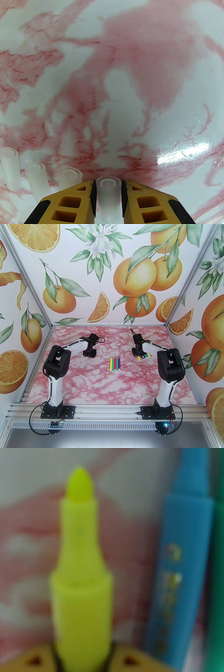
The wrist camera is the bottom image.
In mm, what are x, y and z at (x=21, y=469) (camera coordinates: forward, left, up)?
(83, 25, 25)

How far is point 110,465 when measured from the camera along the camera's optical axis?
88 millimetres

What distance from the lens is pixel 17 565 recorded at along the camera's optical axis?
90 millimetres

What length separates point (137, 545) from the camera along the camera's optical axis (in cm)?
9.8

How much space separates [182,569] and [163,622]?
0.02 metres

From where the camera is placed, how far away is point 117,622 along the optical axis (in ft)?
0.34

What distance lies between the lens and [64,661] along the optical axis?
8.1cm

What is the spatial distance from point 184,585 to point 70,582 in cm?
3.6

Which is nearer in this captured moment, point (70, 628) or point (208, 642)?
point (70, 628)

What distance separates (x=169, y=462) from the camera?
93 mm

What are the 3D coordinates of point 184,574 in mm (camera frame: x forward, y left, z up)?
(90, -21, -4)

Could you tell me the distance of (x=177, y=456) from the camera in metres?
0.09

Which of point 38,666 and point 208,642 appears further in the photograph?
point 208,642

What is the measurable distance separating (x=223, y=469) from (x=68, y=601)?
0.195 feet

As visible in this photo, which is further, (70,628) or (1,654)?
(1,654)

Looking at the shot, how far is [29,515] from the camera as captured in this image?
0.285 feet

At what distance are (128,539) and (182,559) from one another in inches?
0.70

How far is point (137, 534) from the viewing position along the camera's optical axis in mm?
97

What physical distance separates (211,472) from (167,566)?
1.35 inches

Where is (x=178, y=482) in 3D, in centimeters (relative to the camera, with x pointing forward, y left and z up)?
(8.8, -1.9, 2.2)

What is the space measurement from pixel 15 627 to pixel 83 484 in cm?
5.4
